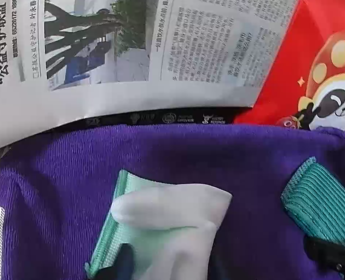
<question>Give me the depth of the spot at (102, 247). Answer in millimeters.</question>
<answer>110 mm</answer>
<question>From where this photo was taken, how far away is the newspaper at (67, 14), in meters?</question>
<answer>0.094 m</answer>
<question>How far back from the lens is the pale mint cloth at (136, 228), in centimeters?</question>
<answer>11.7 cm</answer>
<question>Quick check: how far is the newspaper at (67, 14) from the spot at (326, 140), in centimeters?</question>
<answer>24.9 cm</answer>
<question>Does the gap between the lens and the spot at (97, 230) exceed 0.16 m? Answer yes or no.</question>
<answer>No</answer>
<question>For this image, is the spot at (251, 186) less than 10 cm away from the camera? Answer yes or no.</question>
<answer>No</answer>
